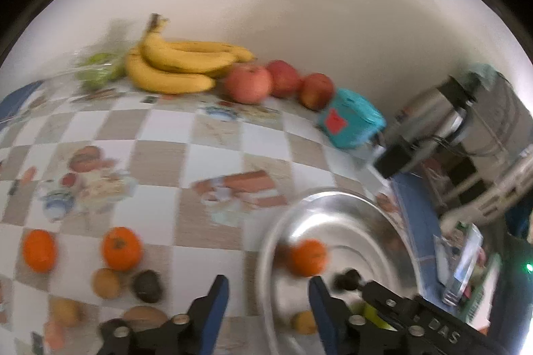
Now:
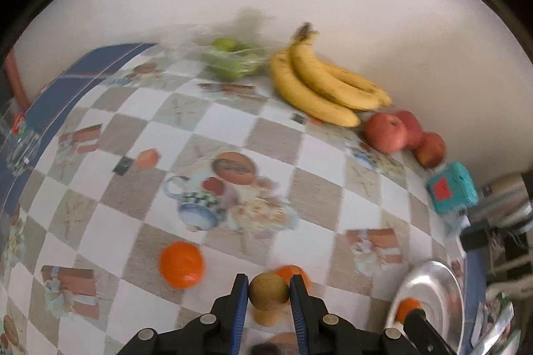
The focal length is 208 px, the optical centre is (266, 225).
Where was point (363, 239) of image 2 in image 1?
[217, 187]
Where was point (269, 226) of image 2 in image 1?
[108, 200]
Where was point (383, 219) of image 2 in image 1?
[247, 162]
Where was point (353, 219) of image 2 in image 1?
[202, 170]
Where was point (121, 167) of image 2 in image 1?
[13, 188]
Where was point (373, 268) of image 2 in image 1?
[238, 216]
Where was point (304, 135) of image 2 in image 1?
[151, 111]
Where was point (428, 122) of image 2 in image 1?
[310, 67]
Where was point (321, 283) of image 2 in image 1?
[167, 244]
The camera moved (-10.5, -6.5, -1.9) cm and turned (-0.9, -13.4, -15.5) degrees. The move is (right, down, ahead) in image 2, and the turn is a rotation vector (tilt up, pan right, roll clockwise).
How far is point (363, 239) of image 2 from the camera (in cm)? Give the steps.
In image 1: (217, 187)
Lens distortion: too large to triangulate
Estimated depth ≈ 23.2 cm
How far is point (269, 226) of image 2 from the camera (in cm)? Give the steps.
In image 1: (108, 200)
Lens distortion: too large to triangulate
Estimated depth ≈ 21.0 cm
